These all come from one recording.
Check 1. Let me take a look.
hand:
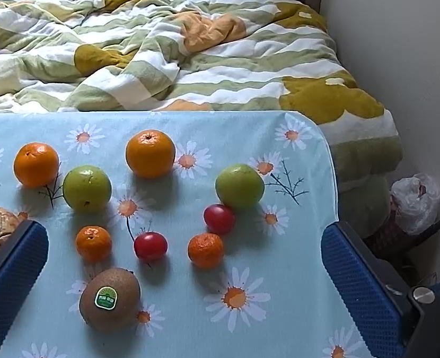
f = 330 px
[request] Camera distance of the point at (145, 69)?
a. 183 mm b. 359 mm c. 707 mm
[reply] c
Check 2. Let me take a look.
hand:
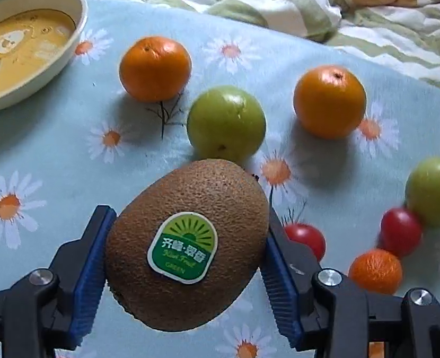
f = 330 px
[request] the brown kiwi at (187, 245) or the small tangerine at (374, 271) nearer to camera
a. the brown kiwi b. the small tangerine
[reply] a
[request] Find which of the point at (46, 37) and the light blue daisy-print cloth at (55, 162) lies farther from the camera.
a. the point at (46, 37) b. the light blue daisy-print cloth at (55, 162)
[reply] a
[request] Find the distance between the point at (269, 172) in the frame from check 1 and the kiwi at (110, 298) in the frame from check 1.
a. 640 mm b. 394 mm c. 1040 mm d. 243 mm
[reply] d
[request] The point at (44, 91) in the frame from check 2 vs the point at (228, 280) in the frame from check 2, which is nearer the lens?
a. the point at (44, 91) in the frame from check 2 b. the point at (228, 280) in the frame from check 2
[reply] b
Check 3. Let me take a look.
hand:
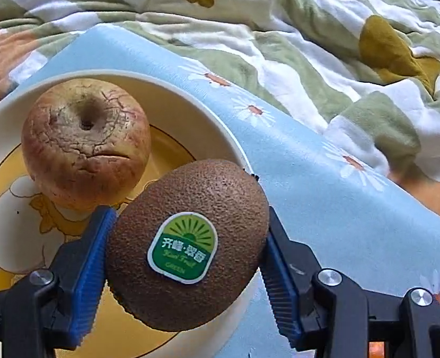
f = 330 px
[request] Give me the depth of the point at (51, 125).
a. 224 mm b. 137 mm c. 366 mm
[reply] b
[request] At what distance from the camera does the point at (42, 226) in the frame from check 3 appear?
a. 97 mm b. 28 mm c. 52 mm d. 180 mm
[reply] d
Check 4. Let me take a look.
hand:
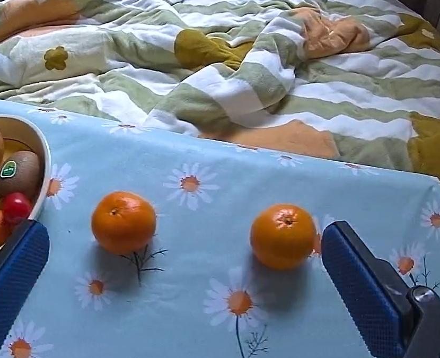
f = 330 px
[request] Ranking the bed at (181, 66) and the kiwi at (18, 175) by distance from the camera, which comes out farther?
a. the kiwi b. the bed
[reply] b
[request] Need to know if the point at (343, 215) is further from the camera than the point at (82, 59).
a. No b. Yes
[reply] a
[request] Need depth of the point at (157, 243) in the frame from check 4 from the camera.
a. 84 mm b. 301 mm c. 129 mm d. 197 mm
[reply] b
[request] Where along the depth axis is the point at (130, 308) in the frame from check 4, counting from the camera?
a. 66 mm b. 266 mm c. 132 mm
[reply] b
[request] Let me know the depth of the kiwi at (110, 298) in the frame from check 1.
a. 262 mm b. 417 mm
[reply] a
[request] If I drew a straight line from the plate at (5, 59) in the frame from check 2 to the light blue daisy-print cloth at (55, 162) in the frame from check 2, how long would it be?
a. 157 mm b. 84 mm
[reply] a
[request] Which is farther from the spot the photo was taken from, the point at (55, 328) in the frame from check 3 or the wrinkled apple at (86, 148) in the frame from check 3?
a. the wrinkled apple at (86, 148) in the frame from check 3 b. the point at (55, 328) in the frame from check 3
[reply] a
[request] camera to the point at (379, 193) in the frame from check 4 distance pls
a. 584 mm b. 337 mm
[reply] b
